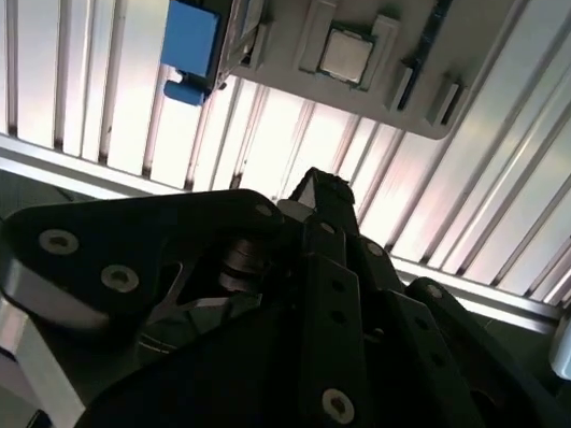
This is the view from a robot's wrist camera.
**Question:** Could you tell me whether the small silver chip would fit into a gap 1.8 centimetres wide? Write 1 for yes and 0 for no.
**Answer:** 0

